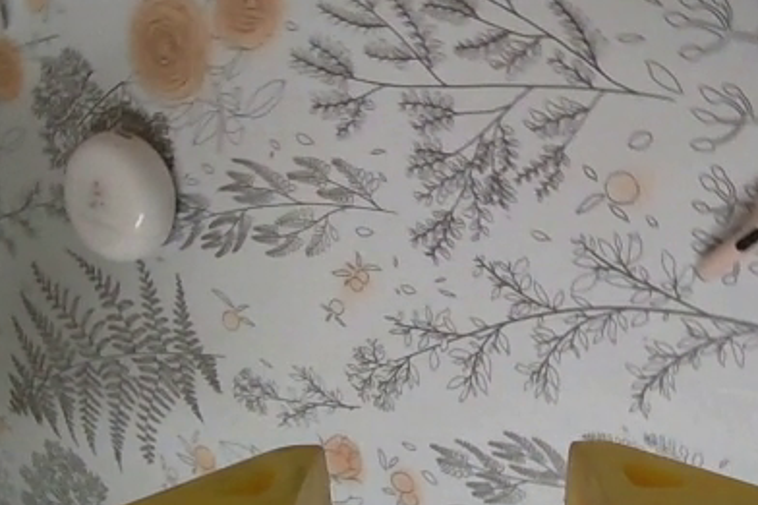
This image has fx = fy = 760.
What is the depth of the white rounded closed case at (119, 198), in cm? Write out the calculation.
Actual size ≈ 4.9 cm
Edges: (119, 132), (119, 262)
Size in the image = 262 − 132 = 130 px
Depth = focal length × actual size ÷ size in the image = 760 × 4.9 ÷ 130 = 28.6 cm
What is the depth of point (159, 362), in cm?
31.2
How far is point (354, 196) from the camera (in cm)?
24.6
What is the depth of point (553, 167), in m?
0.210
